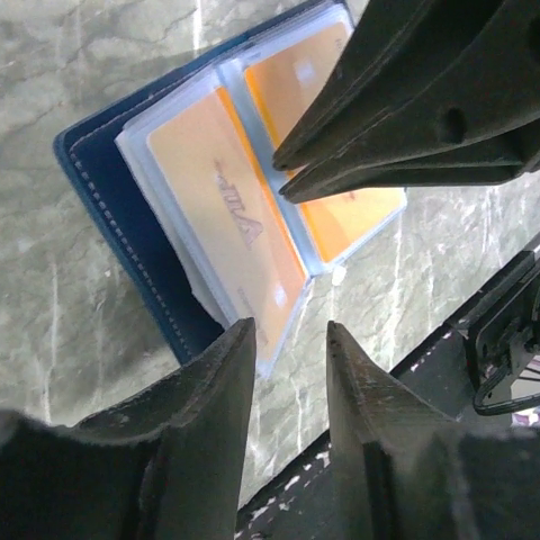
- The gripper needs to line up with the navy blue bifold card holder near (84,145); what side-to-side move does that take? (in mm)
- 57 millimetres to the left, roughly.
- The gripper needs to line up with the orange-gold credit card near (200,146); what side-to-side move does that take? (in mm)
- 30 millimetres to the left, roughly.
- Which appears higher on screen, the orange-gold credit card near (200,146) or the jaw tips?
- The orange-gold credit card near (200,146) is higher in the image.
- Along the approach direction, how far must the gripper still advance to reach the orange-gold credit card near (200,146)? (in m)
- Something like 0.049 metres.
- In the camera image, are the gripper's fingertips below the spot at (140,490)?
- No.
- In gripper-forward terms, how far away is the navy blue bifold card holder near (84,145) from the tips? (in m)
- About 0.031 metres, forward only.
